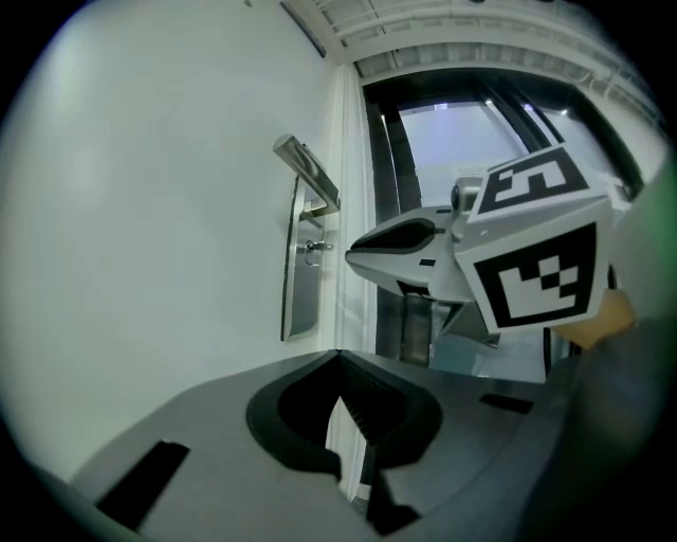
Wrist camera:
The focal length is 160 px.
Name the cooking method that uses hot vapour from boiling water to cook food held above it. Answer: steaming
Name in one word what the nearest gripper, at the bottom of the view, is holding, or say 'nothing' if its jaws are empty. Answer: Nothing
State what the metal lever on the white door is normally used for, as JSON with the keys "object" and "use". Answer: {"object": "door handle", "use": "opening and closing the door"}
60 centimetres: is pixel column 325, row 320 farther than that from the camera? Write 1 for yes and 0 for no. Answer: 0
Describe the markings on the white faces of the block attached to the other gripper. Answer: black square fiducial patterns
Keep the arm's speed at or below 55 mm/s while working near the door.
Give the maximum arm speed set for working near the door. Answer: 55 mm/s
